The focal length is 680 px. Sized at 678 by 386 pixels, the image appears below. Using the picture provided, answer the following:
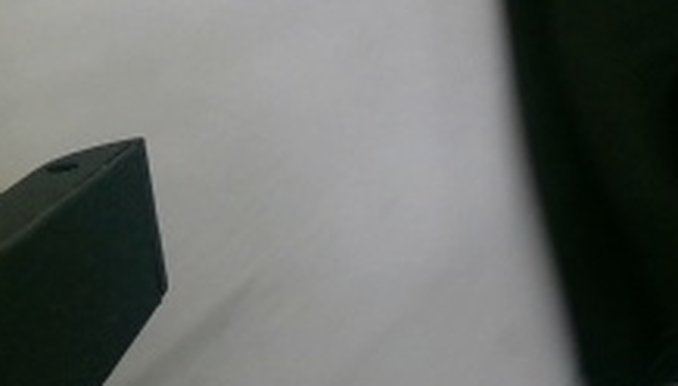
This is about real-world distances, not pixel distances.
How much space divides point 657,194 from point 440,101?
0.170 ft

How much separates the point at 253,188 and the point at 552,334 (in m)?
0.065

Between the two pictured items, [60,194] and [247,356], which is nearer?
[60,194]

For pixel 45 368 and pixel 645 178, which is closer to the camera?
pixel 45 368

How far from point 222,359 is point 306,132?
49mm

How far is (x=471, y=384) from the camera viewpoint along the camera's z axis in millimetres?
122

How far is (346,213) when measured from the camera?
13.7 cm

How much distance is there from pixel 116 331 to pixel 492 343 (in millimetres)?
71

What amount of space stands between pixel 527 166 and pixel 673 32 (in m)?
0.047

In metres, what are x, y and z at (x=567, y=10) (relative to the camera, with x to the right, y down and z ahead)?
(0.053, -0.042, 0.150)

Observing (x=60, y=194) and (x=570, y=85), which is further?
(x=570, y=85)

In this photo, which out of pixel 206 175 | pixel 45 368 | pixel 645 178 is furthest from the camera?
pixel 206 175

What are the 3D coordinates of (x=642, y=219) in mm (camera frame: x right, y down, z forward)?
(55, 5, 115)

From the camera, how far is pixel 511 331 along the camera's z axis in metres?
0.126

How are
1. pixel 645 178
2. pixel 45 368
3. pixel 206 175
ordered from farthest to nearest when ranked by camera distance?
pixel 206 175, pixel 645 178, pixel 45 368

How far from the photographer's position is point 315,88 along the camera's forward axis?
14.9 cm

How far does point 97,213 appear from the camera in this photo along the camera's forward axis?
3.08 inches

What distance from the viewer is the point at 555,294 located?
0.130 m

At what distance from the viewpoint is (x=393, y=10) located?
15.9 cm

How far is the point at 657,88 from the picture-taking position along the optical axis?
134 millimetres

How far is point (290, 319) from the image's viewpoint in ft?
0.420

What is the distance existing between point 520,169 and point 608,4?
46 millimetres

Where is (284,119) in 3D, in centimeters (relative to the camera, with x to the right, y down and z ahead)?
(-1.1, -1.5, 14.6)
